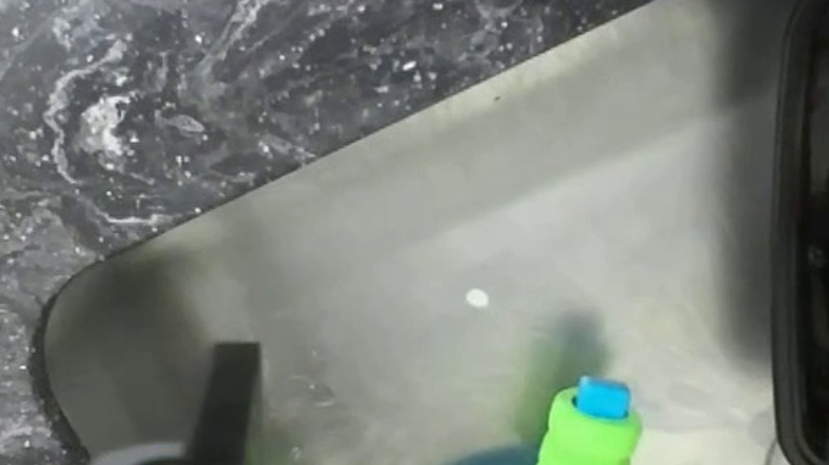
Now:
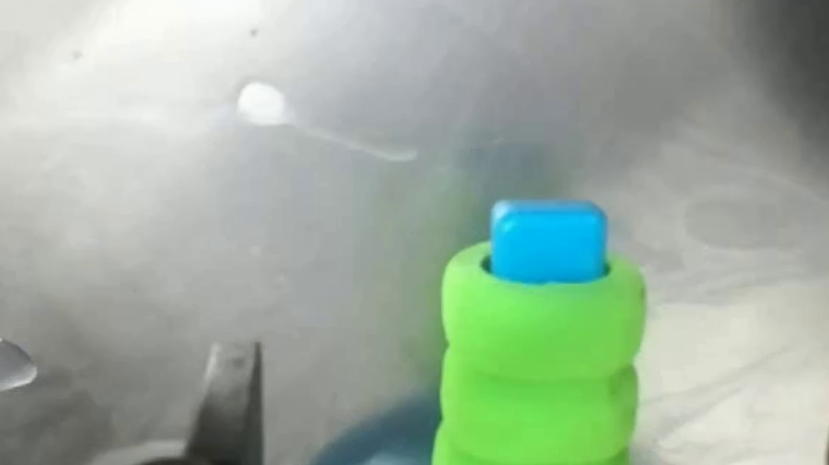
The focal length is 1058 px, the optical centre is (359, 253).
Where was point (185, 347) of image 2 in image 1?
[413, 401]
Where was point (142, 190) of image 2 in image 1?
[410, 327]
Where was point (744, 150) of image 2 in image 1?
[700, 363]
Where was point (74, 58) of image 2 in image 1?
[395, 262]
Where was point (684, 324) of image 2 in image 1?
[656, 440]
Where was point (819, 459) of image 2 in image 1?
out of view
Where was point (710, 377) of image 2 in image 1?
out of view
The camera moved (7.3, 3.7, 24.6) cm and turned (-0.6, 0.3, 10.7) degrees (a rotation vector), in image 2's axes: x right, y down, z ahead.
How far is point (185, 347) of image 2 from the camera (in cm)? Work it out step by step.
Match in image 1: (413, 401)
Lens distortion: small
Corrected for the turn = (413, 401) rotated by (0.6, -0.3, -10.7) degrees = (433, 378)
Parallax in x = 433 - 185 = 248 px
Pixels from centre = 433 - 359 = 74 px
Depth = (focal length * move right - pixels from centre * move ahead) / parallax = (1058 * 7.3 - 74 * 24.6) / 248 = (7723.4 - 1820.4) / 248 = 5903 / 248 = 23.8 cm
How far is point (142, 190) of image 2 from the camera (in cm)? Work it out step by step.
Match in image 1: (410, 327)
Lens distortion: small
Corrected for the turn = (410, 327) rotated by (0.6, -0.3, -10.7) degrees = (416, 306)
Parallax in x = 416 - 142 = 274 px
Pixels from centre = 416 - 359 = 57 px
Depth = (focal length * move right - pixels from centre * move ahead) / parallax = (1058 * 7.3 - 57 * 24.6) / 274 = (7723.4 - 1402.2) / 274 = 6321.2 / 274 = 23.1 cm
